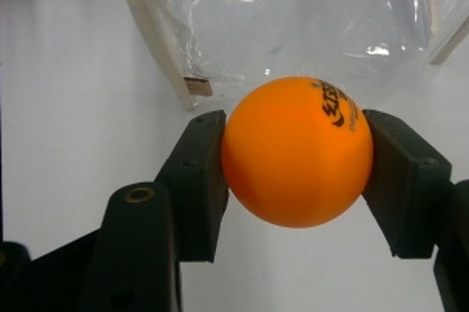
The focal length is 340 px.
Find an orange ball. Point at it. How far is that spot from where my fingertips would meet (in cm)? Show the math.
Where the fingertips would meet: at (295, 164), depth ~ 11.2 cm
Orange ball: at (295, 155), depth ~ 8.4 cm
Forward = object depth - fingertip depth = 8.4 - 11.2 = -2.8 cm
Right of the fingertips ~ -0.2 cm
Down from the fingertips ~ -0.4 cm
Total distance = sqrt(forward**2 + right**2 + down**2) = sqrt((-2.8)**2 + (-0.2)**2 + (-0.4)**2) = 2.8 cm
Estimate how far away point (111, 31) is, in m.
0.30
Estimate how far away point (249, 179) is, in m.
0.09
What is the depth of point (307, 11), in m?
0.30
